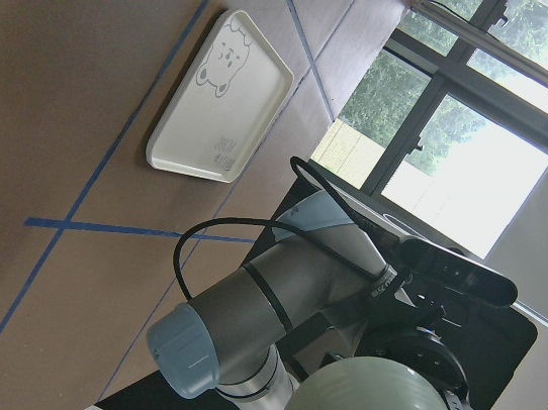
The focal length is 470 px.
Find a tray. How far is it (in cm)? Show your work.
Location: (220, 111)
Edges: (185, 173), (264, 37)
Span in pixels = sqrt((264 - 185)^2 + (173 - 37)^2) = 157 px
Physical span ≈ 22.3 cm
Distance = focal length * physical span / span in pixels = 470 * 22.3 / 157 = 66.8 cm
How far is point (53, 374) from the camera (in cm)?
70.5
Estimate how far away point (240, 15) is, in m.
0.57
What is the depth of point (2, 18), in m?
0.33
